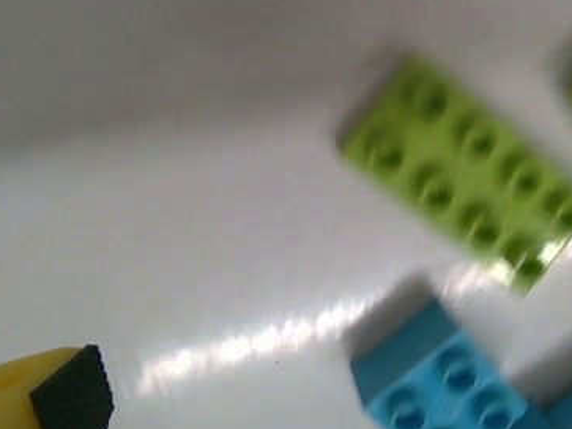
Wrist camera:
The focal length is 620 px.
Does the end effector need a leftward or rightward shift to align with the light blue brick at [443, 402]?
Right, judging by the image.
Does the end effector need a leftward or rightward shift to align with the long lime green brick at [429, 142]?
Right, judging by the image.
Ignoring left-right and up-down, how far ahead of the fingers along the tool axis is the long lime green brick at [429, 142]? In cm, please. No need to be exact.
That'd be 7 cm.
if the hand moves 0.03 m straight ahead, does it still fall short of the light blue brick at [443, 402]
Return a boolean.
true
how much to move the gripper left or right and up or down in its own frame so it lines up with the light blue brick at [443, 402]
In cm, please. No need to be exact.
The gripper should go 2 cm right and 5 cm down.
